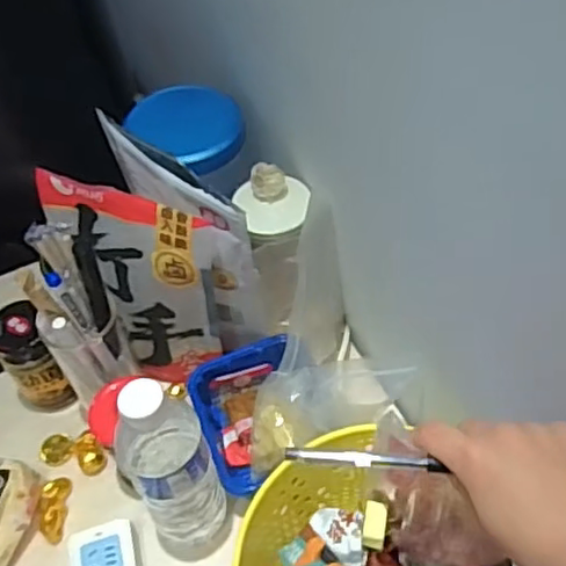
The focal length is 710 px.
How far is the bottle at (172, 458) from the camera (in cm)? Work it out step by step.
Opposite edges: (133, 379), (200, 558)
True span ≈ 15.7 cm
Span in pixels = sqrt((200 - 133)^2 + (558 - 379)^2) = 191 px
Depth = focal length * true span / span in pixels = 710 * 15.7 / 191 = 58.4 cm
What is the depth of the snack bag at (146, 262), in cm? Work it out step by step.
Opposite edges: (42, 169), (176, 381)
True span ≈ 24.2 cm
Span in pixels = sqrt((176 - 42)^2 + (381 - 169)^2) = 251 px
Depth = focal length * true span / span in pixels = 710 * 24.2 / 251 = 68.5 cm
